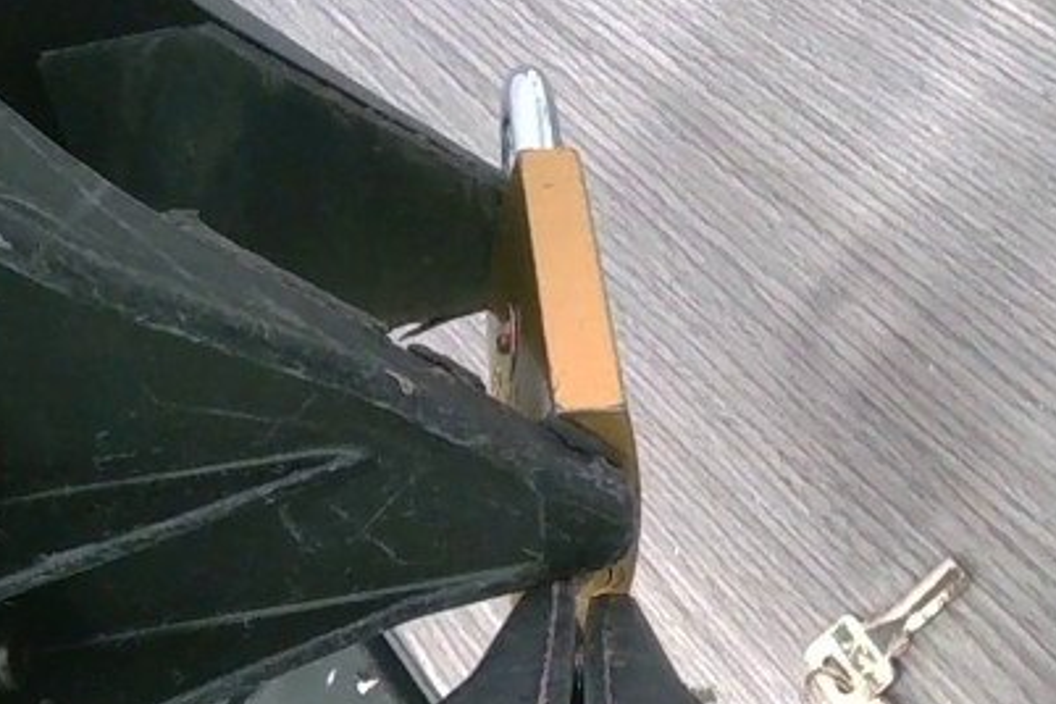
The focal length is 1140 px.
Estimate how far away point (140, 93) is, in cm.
14.9
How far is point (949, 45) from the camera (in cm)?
24.9
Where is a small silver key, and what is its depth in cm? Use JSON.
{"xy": [855, 652], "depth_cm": 24.8}
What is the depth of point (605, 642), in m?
0.12
